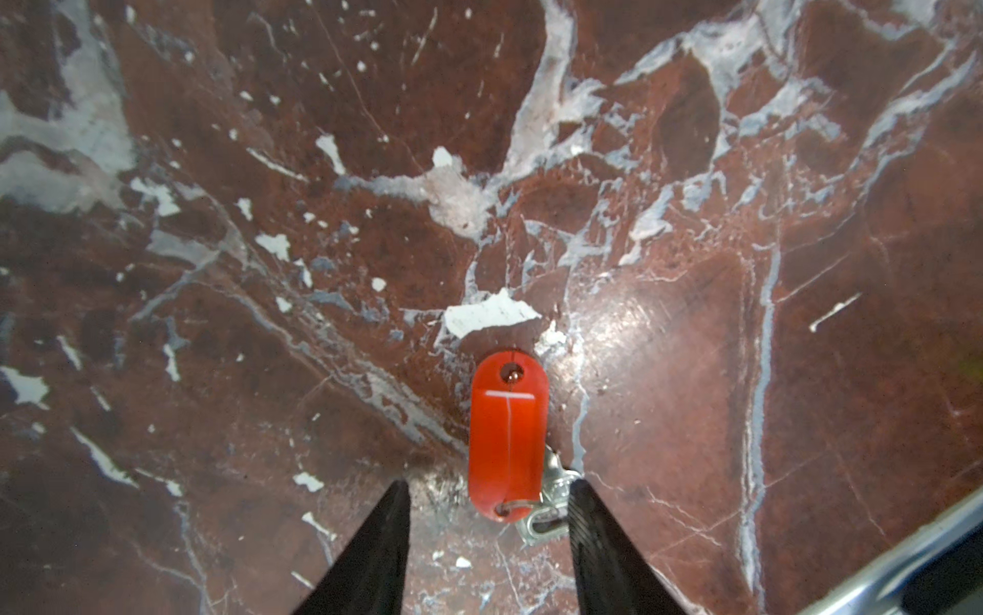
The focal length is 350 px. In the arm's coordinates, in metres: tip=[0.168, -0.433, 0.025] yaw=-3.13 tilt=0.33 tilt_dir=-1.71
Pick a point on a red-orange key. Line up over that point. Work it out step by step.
Red-orange key: pixel (505, 431)
Spot straight below the gripper: (485, 487)
Offset right in the picture ≈ 0.006 m
Offset up in the picture ≈ 0.017 m
Picture right, in the arm's axes = (cos(yaw), sin(yaw)) = (cos(-3.13), sin(-3.13)) = (-1.000, -0.012)
Picture up, in the arm's axes = (-sin(yaw), cos(yaw)) = (0.012, -1.000)
Move = offset right × picture right + offset up × picture up = 0.006 × (-1.000, -0.012) + 0.017 × (0.012, -1.000) = (-0.006, -0.017) m
Target = tip + move = (0.168, -0.433) + (-0.006, -0.017) = (0.162, -0.450) m
Length of the move = √((-0.006)² + (-0.017)²) = 0.018 m
Already lined up (within 0.02 m)? 0.018 < 0.02, so yes
